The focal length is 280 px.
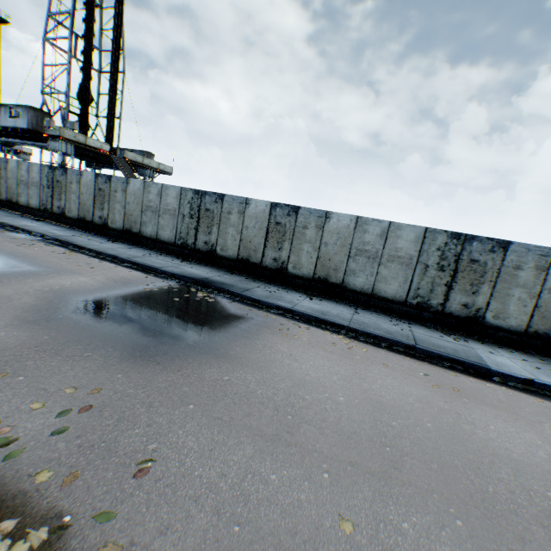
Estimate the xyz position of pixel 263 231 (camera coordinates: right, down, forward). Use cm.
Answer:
(-55, -196, 1220)

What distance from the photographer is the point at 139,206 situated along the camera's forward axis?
48.1ft

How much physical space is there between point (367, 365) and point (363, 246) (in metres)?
5.57

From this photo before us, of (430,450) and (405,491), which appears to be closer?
(405,491)

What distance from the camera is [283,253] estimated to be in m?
11.9

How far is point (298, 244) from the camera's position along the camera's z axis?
11.7 meters

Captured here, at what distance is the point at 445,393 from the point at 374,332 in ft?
8.42

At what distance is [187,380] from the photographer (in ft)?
14.8

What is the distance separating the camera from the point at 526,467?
4.02 metres

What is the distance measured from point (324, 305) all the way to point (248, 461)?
7237 mm

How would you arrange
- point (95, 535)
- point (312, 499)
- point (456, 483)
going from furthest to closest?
point (456, 483) > point (312, 499) > point (95, 535)

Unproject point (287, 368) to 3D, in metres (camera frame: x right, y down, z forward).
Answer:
(0.25, 1.86, 5.49)

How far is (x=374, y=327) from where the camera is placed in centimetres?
857

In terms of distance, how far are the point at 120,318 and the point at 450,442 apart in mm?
6716

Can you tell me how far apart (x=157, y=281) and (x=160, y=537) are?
821 centimetres

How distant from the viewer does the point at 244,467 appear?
3146 mm

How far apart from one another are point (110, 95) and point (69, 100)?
4098mm

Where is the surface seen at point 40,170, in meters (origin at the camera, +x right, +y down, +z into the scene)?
(-14.78, -6.59, 17.36)

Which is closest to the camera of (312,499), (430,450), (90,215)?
(312,499)

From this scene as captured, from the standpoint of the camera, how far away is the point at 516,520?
314 centimetres

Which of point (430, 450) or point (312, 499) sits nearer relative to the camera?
point (312, 499)

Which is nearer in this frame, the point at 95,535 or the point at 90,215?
the point at 95,535

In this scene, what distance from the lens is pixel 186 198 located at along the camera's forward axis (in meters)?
13.5
